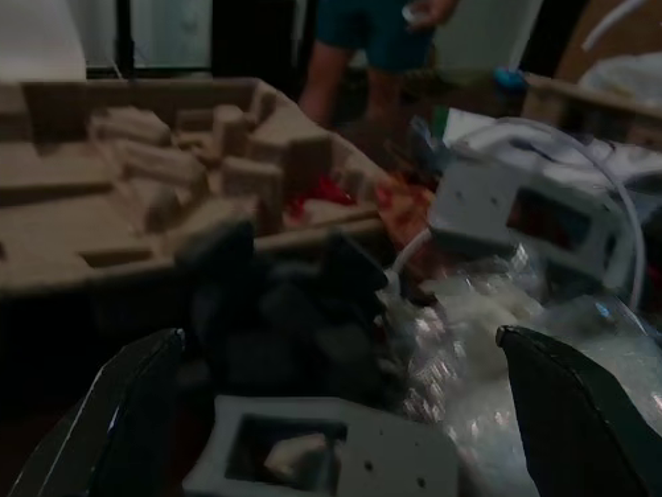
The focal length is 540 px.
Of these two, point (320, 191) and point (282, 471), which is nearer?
point (282, 471)

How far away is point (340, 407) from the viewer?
0.688ft

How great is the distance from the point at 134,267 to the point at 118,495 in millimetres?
204

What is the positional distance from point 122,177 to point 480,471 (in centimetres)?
30.4

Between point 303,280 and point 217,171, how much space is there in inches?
8.70

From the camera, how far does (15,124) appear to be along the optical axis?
40.0 centimetres

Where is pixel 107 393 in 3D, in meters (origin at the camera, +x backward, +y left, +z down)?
(-0.077, 0.033, 0.021)

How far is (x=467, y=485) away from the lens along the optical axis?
0.686 feet

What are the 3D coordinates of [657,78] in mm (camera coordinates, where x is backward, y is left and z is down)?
(-555, -318, -166)

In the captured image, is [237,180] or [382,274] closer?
[382,274]

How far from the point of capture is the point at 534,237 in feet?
1.01

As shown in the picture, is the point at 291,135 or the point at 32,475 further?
the point at 291,135

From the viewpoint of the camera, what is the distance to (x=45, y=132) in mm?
420

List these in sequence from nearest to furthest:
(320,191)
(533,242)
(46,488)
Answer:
(46,488)
(533,242)
(320,191)

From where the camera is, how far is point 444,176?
32.4 cm

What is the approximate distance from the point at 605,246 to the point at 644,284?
0.092 ft

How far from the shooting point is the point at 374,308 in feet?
0.86

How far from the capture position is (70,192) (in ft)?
1.23

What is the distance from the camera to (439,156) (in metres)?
0.35

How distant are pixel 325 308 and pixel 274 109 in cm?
28.3

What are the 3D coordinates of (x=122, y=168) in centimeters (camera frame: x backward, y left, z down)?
(-38.3, 15.2, -5.8)

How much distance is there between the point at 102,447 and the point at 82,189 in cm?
35.1

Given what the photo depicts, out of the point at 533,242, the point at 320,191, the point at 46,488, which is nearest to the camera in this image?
the point at 46,488
